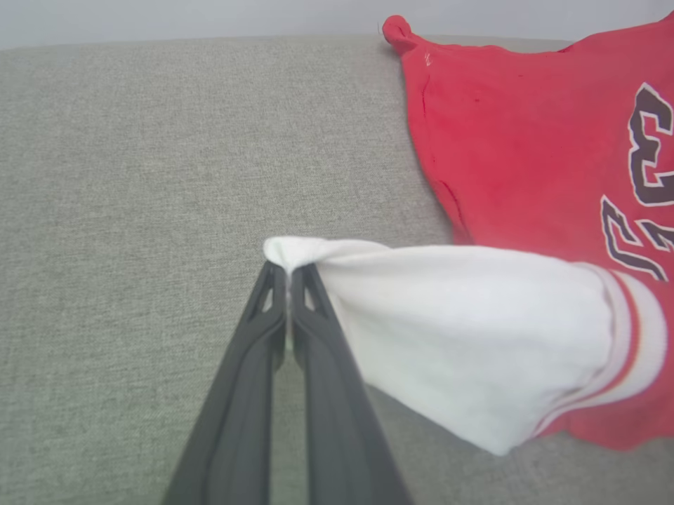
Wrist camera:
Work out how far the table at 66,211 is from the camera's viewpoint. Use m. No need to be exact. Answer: 0.16 metres
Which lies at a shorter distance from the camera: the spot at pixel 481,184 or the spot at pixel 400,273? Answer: the spot at pixel 400,273
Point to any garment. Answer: 521,140
